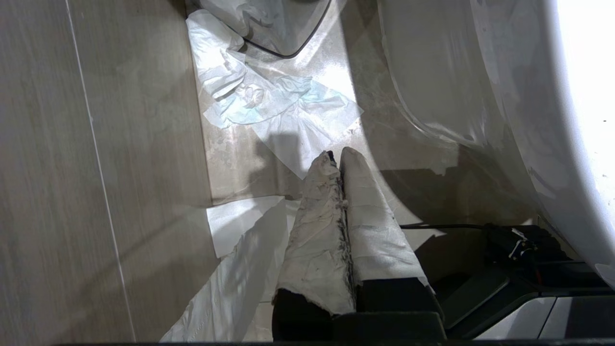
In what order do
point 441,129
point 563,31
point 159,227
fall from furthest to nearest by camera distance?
1. point 441,129
2. point 159,227
3. point 563,31

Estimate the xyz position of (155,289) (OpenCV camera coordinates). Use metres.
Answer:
(-0.193, 0.143, 0.396)

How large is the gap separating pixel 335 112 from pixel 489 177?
32.8 centimetres

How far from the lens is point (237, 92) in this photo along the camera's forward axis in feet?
1.845

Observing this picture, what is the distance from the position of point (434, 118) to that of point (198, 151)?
427 millimetres

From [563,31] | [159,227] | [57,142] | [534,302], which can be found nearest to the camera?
[563,31]

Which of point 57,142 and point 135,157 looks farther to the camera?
point 135,157

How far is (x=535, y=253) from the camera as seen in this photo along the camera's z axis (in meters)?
0.436

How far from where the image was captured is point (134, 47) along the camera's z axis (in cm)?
38.9

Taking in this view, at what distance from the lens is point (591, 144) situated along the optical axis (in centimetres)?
15.0

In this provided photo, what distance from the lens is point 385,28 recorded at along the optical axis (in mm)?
568

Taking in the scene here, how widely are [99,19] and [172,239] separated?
28.4cm

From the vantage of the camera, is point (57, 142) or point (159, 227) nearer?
point (57, 142)

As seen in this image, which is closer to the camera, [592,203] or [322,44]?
[592,203]

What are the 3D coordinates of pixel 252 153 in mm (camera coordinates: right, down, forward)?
(-108, -45, 607)

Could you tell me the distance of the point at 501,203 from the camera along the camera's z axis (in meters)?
0.616

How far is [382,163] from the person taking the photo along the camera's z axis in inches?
24.09

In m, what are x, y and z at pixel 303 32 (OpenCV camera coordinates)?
(-0.008, -0.261, 0.564)

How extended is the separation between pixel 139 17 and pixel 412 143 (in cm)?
48.8

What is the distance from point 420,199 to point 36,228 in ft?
1.882

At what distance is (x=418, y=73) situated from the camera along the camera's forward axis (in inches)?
19.99

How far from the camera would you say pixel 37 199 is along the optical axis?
0.241 meters

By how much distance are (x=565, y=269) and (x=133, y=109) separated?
1.896 feet
